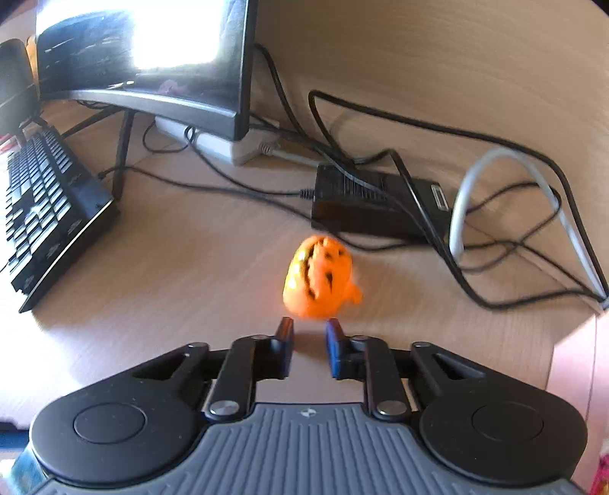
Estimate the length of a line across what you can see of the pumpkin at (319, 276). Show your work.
Real size ≈ 4.3 cm
Edges: (283, 287), (353, 267)
Apparent size = √((353 − 283)² + (287 − 267)²) = 73 px
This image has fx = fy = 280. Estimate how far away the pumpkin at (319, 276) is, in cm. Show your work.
Distance = focal length × real size ÷ apparent size = 280 × 4.3 ÷ 73 = 16.5 cm
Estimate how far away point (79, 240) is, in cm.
17.9
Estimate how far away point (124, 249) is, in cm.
19.0
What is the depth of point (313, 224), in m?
0.213
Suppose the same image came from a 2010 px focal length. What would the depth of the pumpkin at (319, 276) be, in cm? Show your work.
Distance = focal length × real size ÷ apparent size = 2010 × 4.3 ÷ 73 = 118.4 cm
